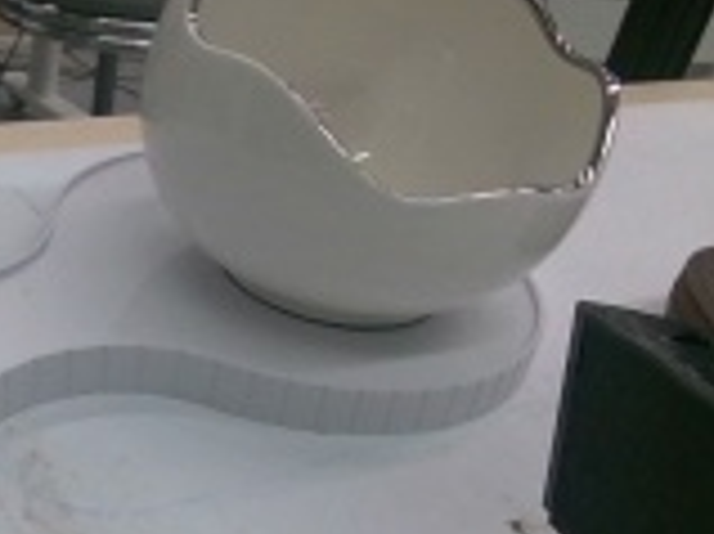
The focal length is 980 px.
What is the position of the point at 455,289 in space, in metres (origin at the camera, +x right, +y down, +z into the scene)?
(0.026, 0.007, 0.280)

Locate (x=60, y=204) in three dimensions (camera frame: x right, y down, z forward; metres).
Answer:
(-0.103, -0.023, 0.331)

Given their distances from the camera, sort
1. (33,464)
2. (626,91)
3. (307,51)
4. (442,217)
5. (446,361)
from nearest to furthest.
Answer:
(33,464) < (442,217) < (446,361) < (307,51) < (626,91)

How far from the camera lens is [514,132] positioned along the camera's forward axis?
33.5 centimetres

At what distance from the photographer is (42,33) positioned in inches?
42.28

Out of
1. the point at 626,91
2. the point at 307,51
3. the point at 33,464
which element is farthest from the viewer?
the point at 626,91

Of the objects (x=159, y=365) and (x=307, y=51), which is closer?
(x=159, y=365)

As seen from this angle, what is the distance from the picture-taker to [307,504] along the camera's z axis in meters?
0.25

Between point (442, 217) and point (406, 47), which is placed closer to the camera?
point (442, 217)

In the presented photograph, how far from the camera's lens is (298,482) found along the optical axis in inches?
10.01

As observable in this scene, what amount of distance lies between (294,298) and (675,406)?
196 mm

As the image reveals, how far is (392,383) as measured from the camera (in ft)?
0.93

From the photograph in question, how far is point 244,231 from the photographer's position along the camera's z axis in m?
0.27

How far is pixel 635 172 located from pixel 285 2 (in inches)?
11.47

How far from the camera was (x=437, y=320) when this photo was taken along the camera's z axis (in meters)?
0.33

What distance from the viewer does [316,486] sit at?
25.5cm

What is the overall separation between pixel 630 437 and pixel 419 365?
0.649ft

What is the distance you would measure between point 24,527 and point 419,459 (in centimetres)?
11.4

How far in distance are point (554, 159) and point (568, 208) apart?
41 millimetres

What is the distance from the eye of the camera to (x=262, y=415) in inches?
10.72

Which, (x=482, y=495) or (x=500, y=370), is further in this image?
(x=500, y=370)

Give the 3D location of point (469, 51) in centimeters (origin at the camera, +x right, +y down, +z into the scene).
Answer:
(3.4, -7.0, 34.4)

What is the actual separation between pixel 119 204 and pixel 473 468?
0.15 meters
